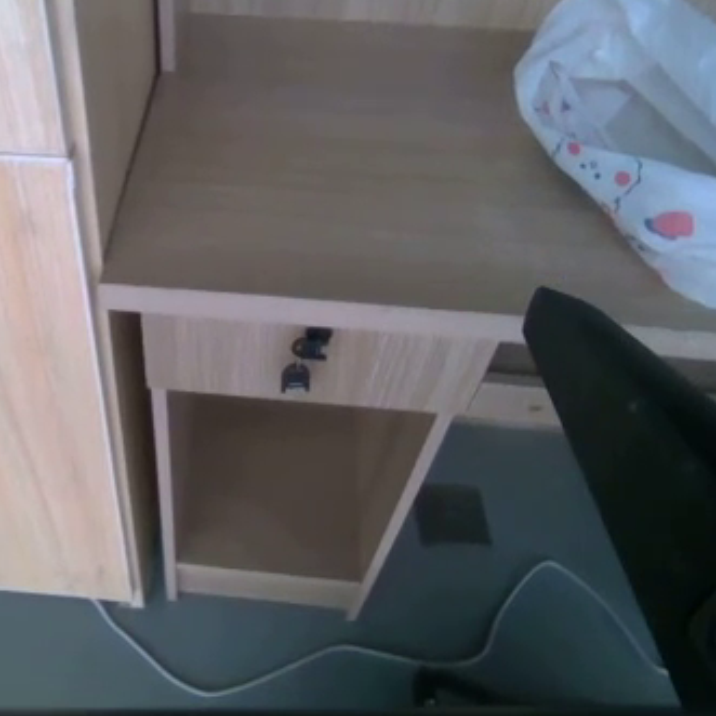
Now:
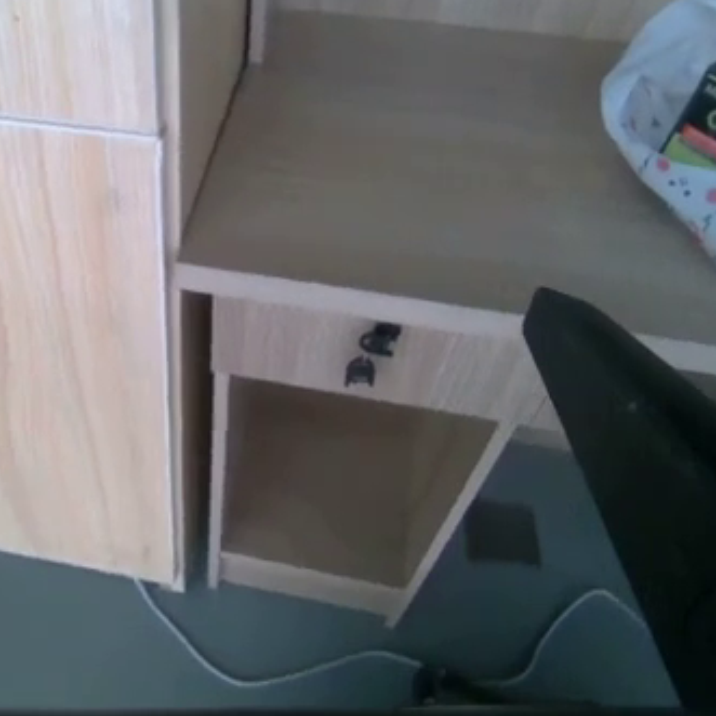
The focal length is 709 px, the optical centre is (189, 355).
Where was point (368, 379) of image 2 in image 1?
[304, 384]
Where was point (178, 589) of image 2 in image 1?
[138, 605]
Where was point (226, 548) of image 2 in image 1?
[181, 560]
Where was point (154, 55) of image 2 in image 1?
[54, 74]
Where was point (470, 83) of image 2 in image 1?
[383, 79]
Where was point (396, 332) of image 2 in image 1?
[327, 335]
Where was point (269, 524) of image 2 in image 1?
[222, 533]
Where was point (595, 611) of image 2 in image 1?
[546, 583]
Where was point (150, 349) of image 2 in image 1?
[82, 371]
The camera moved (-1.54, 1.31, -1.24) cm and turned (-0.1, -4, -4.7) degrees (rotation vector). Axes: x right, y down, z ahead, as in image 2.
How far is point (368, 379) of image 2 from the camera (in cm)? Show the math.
In image 1: (304, 384)
Lens distortion: small
With the camera's turn undone = (304, 384) rotated by (0.1, 4, 4.7) degrees = (353, 395)
Parallax in y = 395 − 379 = 16 px
Pixels from centre = 395 − 355 = 40 px
Depth = (focal length × move down − pixels from centre × move ahead) ÷ parallax = (709 × 1.31 − 40 × (-1.24)) ÷ 16 = (928.79 − (-49.6)) ÷ 16 = 978.39 ÷ 16 = 61.1 cm
